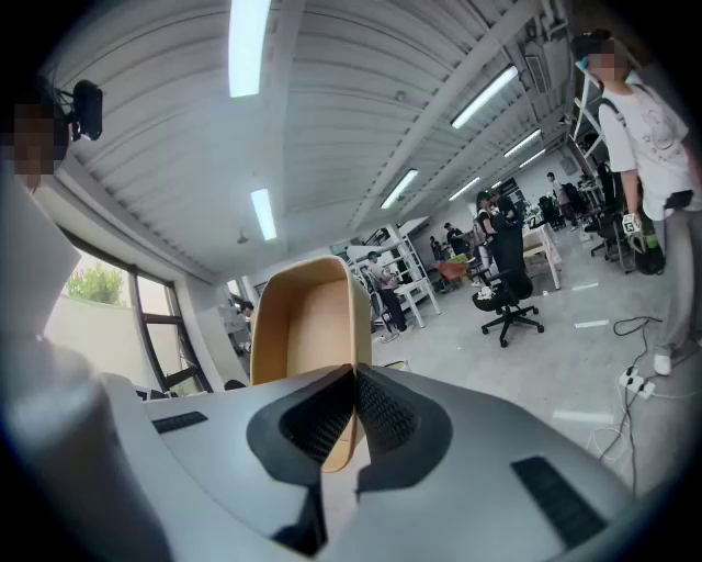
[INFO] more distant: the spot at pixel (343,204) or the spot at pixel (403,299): the spot at pixel (403,299)
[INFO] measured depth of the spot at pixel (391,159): 2.41 m
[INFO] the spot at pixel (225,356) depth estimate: 2.04 m
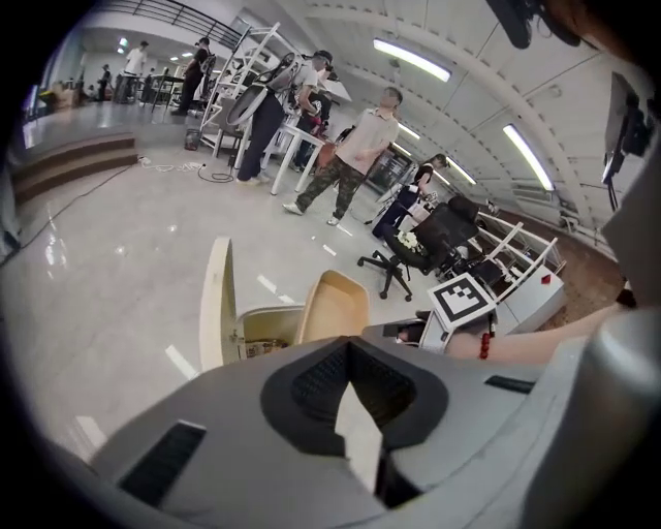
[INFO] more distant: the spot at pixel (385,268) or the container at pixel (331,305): the spot at pixel (385,268)
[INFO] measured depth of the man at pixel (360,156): 1.19 m
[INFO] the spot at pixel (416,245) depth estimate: 1.17 m
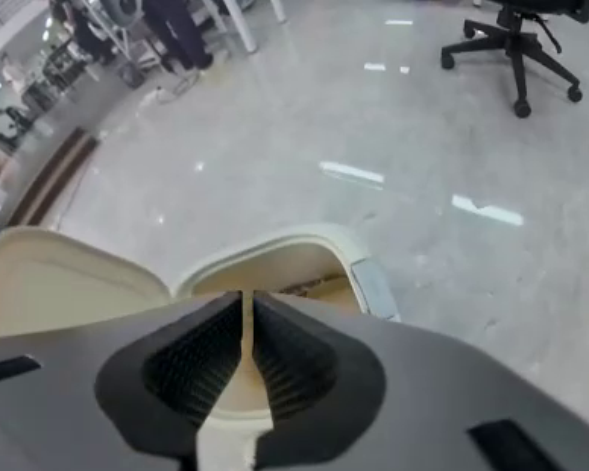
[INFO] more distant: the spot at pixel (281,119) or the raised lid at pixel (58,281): the spot at pixel (281,119)
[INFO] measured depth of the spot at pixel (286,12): 1.42 m
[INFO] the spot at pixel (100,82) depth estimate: 1.58 m
